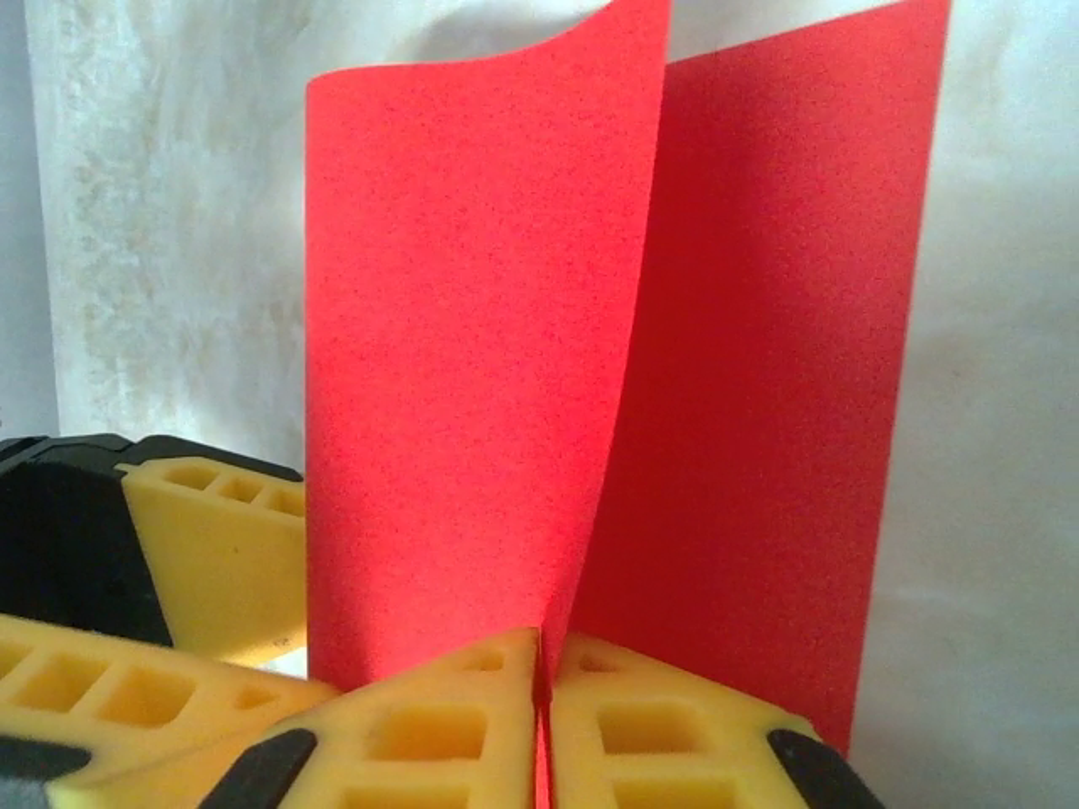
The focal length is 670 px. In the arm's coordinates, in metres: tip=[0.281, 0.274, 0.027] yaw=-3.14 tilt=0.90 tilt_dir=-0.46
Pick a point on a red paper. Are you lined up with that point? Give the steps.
Red paper: pixel (729, 568)
Where the gripper would land if it went straight down: (610, 634)
Offset right in the picture ≈ 0.019 m
Offset up in the picture ≈ 0.015 m
Picture right, in the arm's axes = (cos(yaw), sin(yaw)) = (cos(-3.14), sin(-3.14)) = (-1.000, -0.002)
Picture up, in the arm's axes = (-sin(yaw), cos(yaw)) = (0.002, -1.000)
Move = offset right × picture right + offset up × picture up = 0.019 × (-1.000, -0.002) + 0.015 × (0.002, -1.000) = (-0.019, -0.015) m
New position = tip + move = (0.281, 0.274) + (-0.019, -0.015) = (0.262, 0.259) m
Distance to move = √((-0.019)² + (-0.015)²) = 0.024 m
Lined up (within 0.02 m)? 0.024 ≥ 0.02, so no
